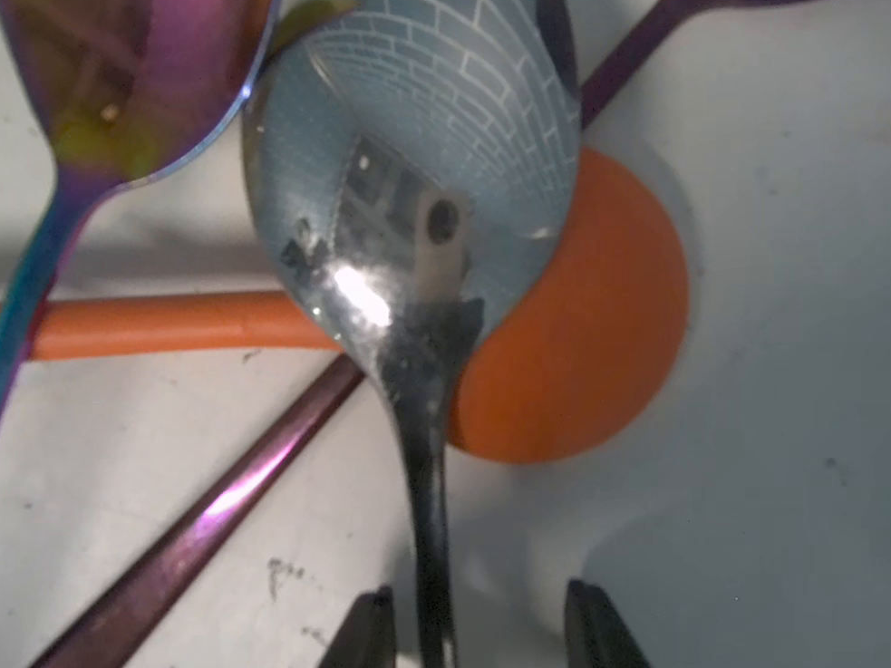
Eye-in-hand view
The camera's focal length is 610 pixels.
A robot computes the horizontal offset from the orange plastic spoon located at (573,316) to the silver metal spoon located at (414,157) in image pixels, with x increasing rightward. Is that offset negative or positive? Return JSON. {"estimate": "negative"}
After rotating the image 180 degrees, does the silver metal spoon located at (414,157) appear to the left of the orange plastic spoon located at (573,316)? Return JSON. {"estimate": "no"}
